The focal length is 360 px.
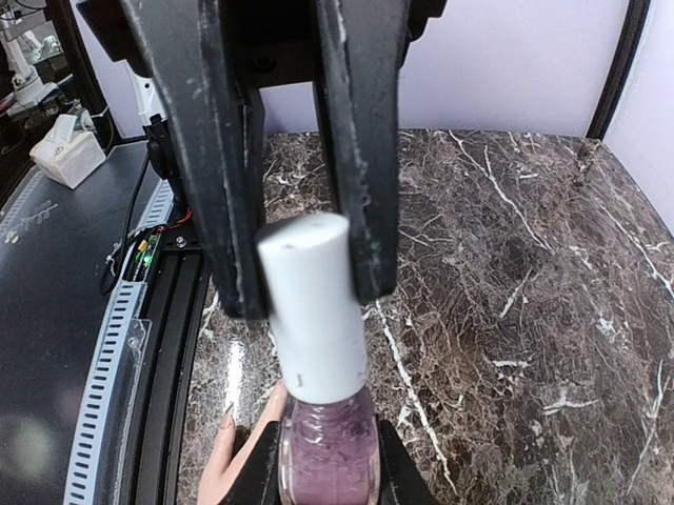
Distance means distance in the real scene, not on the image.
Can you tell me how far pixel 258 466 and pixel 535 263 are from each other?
0.423m

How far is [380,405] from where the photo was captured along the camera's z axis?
0.304 meters

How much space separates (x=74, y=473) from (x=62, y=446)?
1.36 inches

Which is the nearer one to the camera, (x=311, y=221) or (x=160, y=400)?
(x=311, y=221)

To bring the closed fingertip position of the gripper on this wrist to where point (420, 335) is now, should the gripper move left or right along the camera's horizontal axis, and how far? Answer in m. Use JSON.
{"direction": "right", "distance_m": 0.093}

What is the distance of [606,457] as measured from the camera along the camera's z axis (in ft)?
0.783

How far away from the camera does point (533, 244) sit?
411 millimetres

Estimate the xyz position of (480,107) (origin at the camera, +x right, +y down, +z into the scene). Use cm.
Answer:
(29.2, -27.7, 60.7)

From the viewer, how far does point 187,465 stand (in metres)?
0.270

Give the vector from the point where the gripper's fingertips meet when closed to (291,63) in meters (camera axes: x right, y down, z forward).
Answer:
(-0.011, -0.110, 0.006)

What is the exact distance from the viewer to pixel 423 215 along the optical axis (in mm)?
451

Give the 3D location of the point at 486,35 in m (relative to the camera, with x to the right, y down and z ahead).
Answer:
(0.272, -0.373, 0.499)

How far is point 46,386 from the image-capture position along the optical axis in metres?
0.310

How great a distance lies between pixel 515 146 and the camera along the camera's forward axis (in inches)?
21.73

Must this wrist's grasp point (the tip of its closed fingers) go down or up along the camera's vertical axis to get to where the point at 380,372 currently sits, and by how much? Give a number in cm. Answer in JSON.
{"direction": "down", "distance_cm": 6.0}

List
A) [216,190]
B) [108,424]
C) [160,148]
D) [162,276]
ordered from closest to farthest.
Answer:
1. [216,190]
2. [108,424]
3. [160,148]
4. [162,276]

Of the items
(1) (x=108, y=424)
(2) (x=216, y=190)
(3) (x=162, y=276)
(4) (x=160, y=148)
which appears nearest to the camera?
(2) (x=216, y=190)

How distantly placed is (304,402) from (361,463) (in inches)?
0.72

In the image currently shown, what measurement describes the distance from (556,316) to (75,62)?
823 mm

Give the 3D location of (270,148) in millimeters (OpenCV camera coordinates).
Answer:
(-92, -170, 564)

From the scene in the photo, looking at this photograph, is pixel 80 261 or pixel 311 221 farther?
pixel 80 261

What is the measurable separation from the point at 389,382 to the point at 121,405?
267 millimetres

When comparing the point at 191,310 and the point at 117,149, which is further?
the point at 117,149

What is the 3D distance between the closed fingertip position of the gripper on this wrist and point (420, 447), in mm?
230

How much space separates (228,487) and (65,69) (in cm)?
103.2

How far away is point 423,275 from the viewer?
392mm

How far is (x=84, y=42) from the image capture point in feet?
1.517
